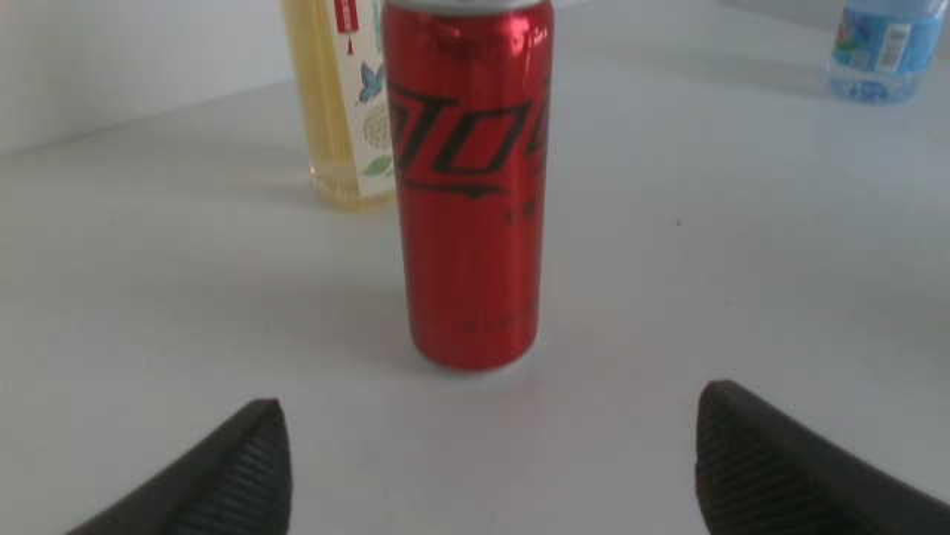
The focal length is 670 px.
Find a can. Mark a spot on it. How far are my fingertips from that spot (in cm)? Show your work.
Where the fingertips would meet: at (497, 443), depth ~ 11.9 cm
Can: at (469, 186), depth ~ 21.9 cm
Forward = object depth - fingertip depth = 21.9 - 11.9 = 10.0 cm
Right of the fingertips ~ -0.6 cm
Down from the fingertips ~ -5.8 cm
Total distance = sqrt(forward**2 + right**2 + down**2) = sqrt(10.0**2 + (-0.6)**2 + (-5.8)**2) = 11.6 cm
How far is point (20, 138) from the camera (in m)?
0.474
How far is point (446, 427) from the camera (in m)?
0.250
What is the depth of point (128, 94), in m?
0.500
